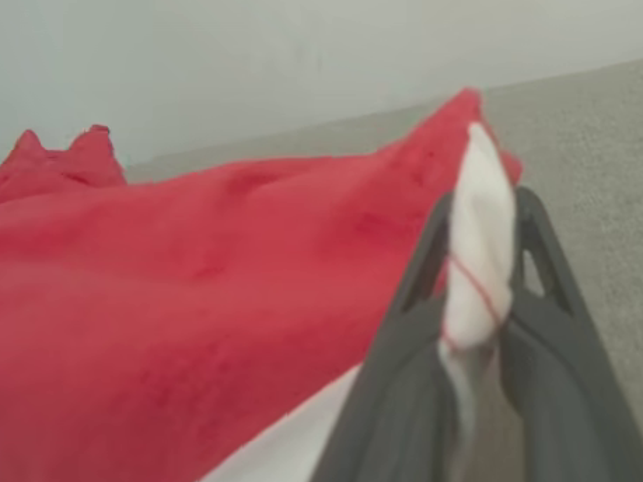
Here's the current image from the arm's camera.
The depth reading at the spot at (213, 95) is 24.2 inches.
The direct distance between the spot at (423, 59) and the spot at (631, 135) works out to 11.4 inches.
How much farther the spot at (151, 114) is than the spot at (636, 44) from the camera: 5.3 inches.
